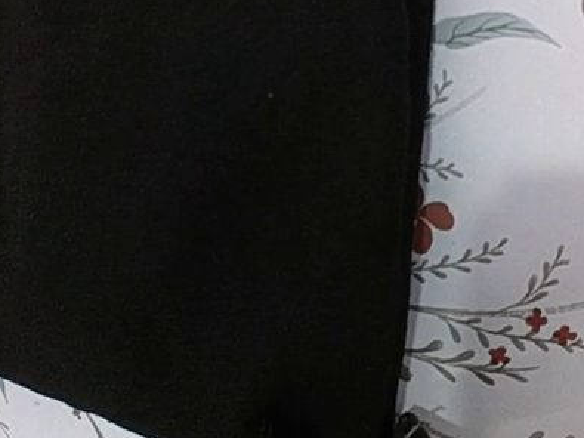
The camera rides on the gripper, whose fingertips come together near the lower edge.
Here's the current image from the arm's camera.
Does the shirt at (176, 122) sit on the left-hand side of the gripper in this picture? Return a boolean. True
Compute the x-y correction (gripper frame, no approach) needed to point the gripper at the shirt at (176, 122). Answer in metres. 0.036 left; 0.051 up
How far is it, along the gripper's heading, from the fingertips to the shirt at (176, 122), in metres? 0.045
